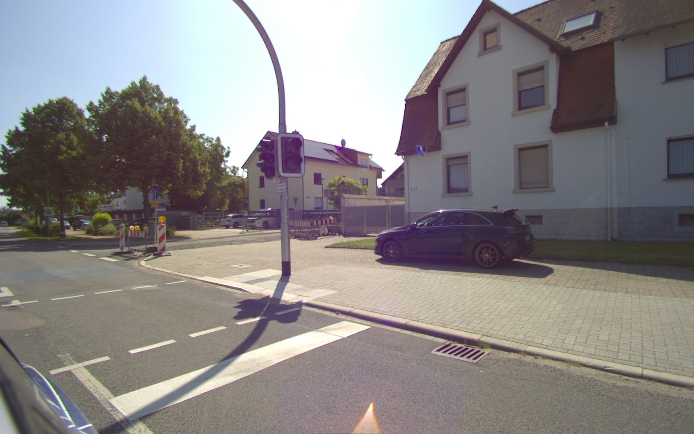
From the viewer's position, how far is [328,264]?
1043 centimetres

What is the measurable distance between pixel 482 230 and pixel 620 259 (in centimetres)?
348

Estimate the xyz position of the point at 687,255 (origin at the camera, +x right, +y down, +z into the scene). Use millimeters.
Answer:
(8309, 933, 8670)

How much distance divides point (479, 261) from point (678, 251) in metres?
5.65

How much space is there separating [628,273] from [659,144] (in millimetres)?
6952

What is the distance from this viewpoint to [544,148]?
1415cm

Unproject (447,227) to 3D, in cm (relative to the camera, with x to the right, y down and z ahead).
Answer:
(272, 29, 925)

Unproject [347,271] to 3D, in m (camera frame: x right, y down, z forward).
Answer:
(0.14, 1.36, 9.06)

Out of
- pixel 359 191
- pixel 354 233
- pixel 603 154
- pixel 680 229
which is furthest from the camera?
pixel 359 191

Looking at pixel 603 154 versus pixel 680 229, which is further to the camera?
pixel 603 154

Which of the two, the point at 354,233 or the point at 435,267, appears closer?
the point at 435,267

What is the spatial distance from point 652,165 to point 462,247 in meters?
8.09

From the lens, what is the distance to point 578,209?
522 inches

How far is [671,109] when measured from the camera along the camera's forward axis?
1145cm

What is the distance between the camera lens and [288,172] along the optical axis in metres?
8.41

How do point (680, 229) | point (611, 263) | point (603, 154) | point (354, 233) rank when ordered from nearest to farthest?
point (611, 263)
point (680, 229)
point (603, 154)
point (354, 233)

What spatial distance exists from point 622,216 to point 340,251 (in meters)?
9.80

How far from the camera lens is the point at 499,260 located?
8.36 m

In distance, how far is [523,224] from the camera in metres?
8.34

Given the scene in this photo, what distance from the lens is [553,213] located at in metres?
13.8

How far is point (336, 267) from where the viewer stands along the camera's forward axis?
9.82 m

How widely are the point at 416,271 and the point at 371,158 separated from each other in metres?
43.8

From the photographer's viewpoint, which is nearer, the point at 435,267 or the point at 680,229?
the point at 435,267
